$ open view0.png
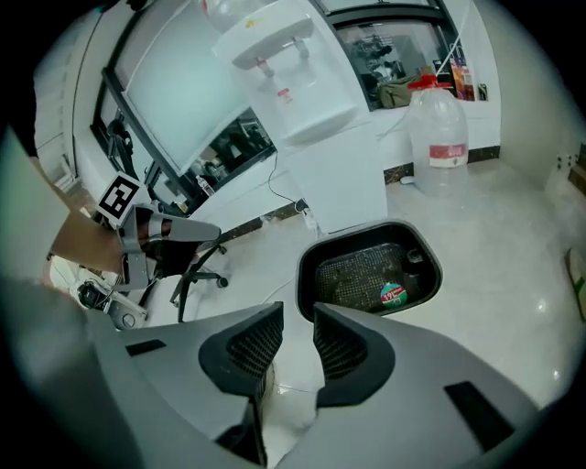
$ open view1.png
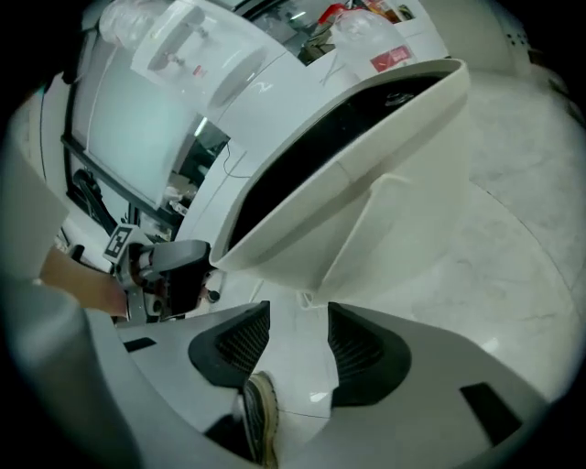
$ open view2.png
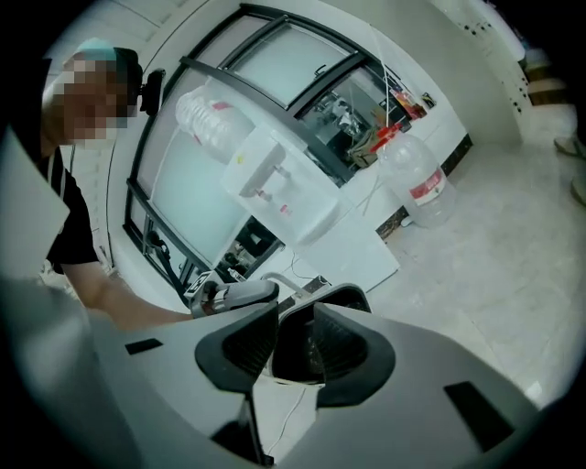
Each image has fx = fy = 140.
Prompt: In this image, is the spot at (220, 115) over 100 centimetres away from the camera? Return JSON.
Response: {"value": false}

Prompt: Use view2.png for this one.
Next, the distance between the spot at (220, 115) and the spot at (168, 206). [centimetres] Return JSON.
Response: {"value_cm": 148.6}

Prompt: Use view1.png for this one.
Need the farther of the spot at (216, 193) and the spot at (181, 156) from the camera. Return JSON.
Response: {"value": "spot at (181, 156)"}

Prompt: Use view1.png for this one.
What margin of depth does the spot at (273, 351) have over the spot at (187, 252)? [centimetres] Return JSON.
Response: {"value_cm": 11.8}

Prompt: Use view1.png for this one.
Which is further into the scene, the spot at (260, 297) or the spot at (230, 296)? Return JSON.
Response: {"value": "spot at (230, 296)"}

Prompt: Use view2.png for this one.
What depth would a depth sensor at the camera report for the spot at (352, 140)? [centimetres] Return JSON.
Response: {"value_cm": 105.3}

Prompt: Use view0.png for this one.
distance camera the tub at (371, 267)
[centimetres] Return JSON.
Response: {"value_cm": 29.3}

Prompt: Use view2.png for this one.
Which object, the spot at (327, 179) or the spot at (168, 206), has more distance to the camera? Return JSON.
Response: {"value": "spot at (168, 206)"}

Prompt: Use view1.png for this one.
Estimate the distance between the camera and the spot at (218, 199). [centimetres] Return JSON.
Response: {"value_cm": 76.6}

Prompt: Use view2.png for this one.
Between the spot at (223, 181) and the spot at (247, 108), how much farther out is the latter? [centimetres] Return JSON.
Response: {"value_cm": 39.0}

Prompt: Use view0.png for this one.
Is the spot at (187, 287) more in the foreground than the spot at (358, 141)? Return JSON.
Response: {"value": false}

